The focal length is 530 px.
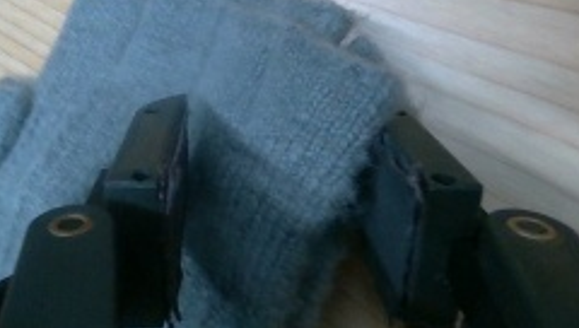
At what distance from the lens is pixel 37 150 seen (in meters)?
0.110

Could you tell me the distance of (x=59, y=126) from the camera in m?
0.111

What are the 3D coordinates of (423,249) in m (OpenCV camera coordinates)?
(0.018, 0.012, 0.077)

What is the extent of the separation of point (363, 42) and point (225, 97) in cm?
4.0

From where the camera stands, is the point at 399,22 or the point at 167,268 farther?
the point at 399,22

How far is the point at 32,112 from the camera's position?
118 millimetres

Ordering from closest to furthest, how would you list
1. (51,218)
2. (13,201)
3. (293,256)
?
(51,218), (293,256), (13,201)

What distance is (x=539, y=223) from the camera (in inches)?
2.92

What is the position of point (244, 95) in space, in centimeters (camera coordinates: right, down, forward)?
(-0.8, -1.2, 9.4)

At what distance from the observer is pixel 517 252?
68mm

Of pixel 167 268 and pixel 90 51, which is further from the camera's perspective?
pixel 90 51

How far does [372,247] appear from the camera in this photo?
89mm

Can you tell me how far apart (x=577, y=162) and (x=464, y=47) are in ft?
0.103

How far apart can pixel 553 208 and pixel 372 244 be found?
0.128 ft

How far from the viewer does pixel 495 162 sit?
4.33 inches

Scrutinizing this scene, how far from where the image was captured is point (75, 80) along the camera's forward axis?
4.53 inches

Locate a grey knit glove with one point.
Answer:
[189,129]
